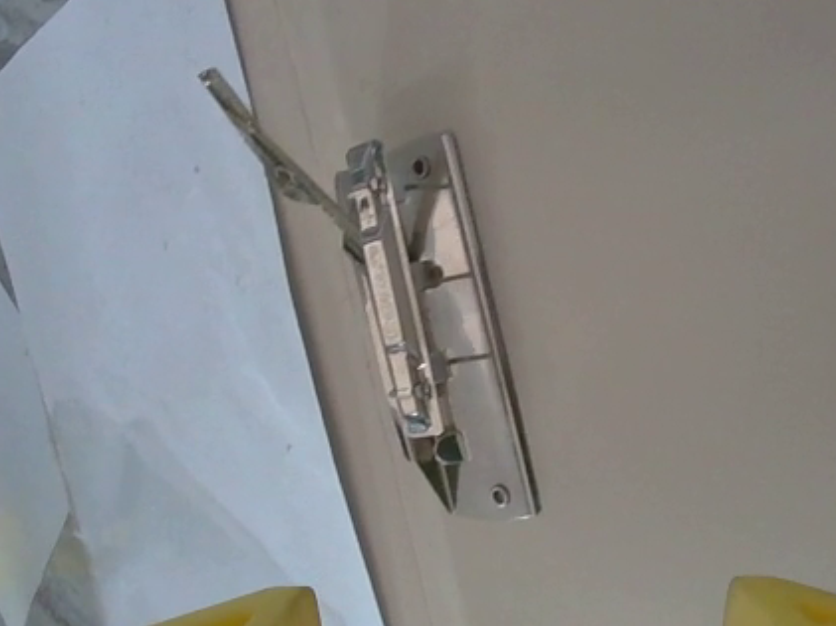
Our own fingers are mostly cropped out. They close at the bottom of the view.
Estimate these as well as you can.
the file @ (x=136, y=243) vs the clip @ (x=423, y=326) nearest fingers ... clip
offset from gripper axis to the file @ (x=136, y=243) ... 147 mm left and 27 mm down
